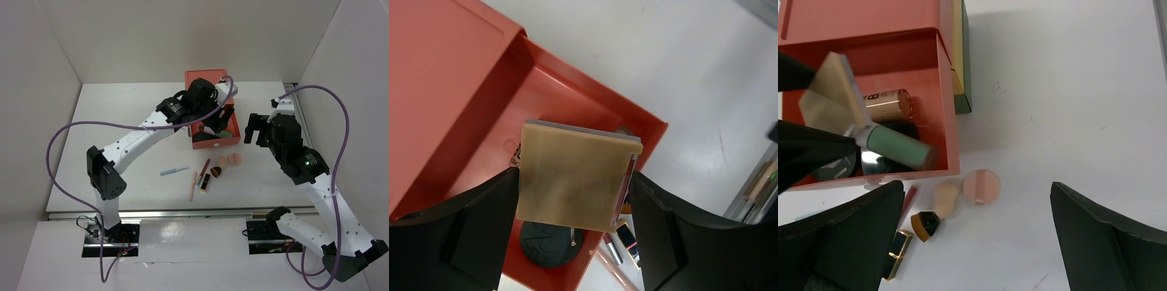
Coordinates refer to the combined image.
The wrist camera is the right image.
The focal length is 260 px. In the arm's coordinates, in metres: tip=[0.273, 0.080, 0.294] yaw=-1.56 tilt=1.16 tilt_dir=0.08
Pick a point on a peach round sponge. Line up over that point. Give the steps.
Peach round sponge: pixel (981, 187)
Going straight down, the gripper lands at: (1007, 214)
Gap right in the image ~ -0.042 m
Gap up in the image ~ 0.043 m
Image right, in the arm's axes = (cos(yaw), sin(yaw)) = (cos(-1.56), sin(-1.56)) = (0.011, -1.000)
Image up, in the arm's axes = (-sin(yaw), cos(yaw)) = (1.000, 0.011)
Move = gap right * image right + gap up * image up = -0.042 * (0.011, -1.000) + 0.043 * (1.000, 0.011) = (0.043, 0.042) m
Goal = tip + move = (0.273, 0.080) + (0.043, 0.042) = (0.316, 0.122) m
Length of the move = sqrt(0.043**2 + 0.042**2) = 0.060 m
Already lined up (within 0.02 m)? 0.060 >= 0.02, so no
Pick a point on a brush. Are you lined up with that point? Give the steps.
Brush: pixel (926, 224)
Going straight down, the gripper lands at: (1007, 214)
Gap right in the image ~ -0.126 m
Gap up in the image ~ -0.018 m
Image right, in the arm's axes = (cos(yaw), sin(yaw)) = (cos(-1.56), sin(-1.56)) = (0.011, -1.000)
Image up, in the arm's axes = (-sin(yaw), cos(yaw)) = (1.000, 0.011)
Move = gap right * image right + gap up * image up = -0.126 * (0.011, -1.000) + (-0.018) * (1.000, 0.011) = (-0.019, 0.126) m
Goal = tip + move = (0.273, 0.080) + (-0.019, 0.126) = (0.254, 0.206) m
Length of the move = sqrt((-0.019)**2 + 0.126**2) = 0.127 m
Lined up (within 0.02 m)? 0.127 >= 0.02, so no
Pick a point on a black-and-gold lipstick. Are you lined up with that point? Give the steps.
Black-and-gold lipstick: pixel (896, 254)
Going straight down, the gripper lands at: (1007, 214)
Gap right in the image ~ -0.173 m
Gap up in the image ~ -0.064 m
Image right, in the arm's axes = (cos(yaw), sin(yaw)) = (cos(-1.56), sin(-1.56)) = (0.011, -1.000)
Image up, in the arm's axes = (-sin(yaw), cos(yaw)) = (1.000, 0.011)
Move = gap right * image right + gap up * image up = -0.173 * (0.011, -1.000) + (-0.064) * (1.000, 0.011) = (-0.066, 0.172) m
Goal = tip + move = (0.273, 0.080) + (-0.066, 0.172) = (0.207, 0.252) m
Length of the move = sqrt((-0.066)**2 + 0.172**2) = 0.184 m
Lined up (within 0.02 m)? 0.184 >= 0.02, so no
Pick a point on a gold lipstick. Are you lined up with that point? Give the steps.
Gold lipstick: pixel (887, 103)
Going straight down, the gripper lands at: (1007, 214)
Gap right in the image ~ -0.121 m
Gap up in the image ~ 0.111 m
Image right, in the arm's axes = (cos(yaw), sin(yaw)) = (cos(-1.56), sin(-1.56)) = (0.011, -1.000)
Image up, in the arm's axes = (-sin(yaw), cos(yaw)) = (1.000, 0.011)
Move = gap right * image right + gap up * image up = -0.121 * (0.011, -1.000) + 0.111 * (1.000, 0.011) = (0.110, 0.122) m
Goal = tip + move = (0.273, 0.080) + (0.110, 0.122) = (0.383, 0.202) m
Length of the move = sqrt(0.110**2 + 0.122**2) = 0.164 m
Lined up (within 0.02 m)? 0.164 >= 0.02, so no
